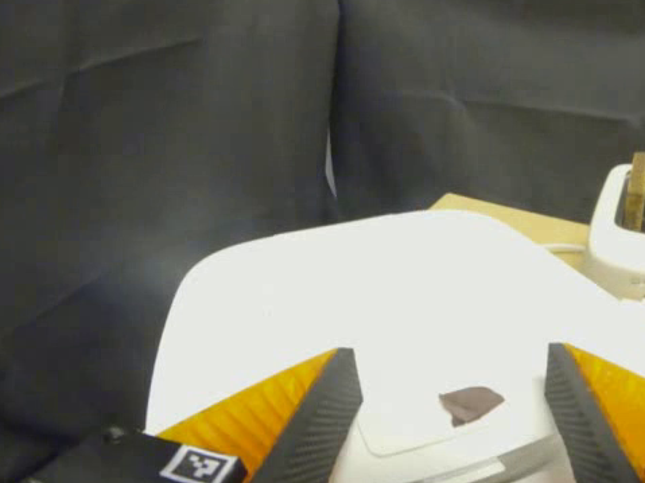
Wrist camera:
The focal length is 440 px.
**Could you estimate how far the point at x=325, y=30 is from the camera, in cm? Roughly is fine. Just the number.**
83

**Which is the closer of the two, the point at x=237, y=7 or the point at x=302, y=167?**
point at x=237, y=7

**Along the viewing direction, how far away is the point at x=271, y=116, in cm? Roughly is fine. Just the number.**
87

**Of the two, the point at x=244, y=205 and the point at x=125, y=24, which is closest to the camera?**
point at x=125, y=24

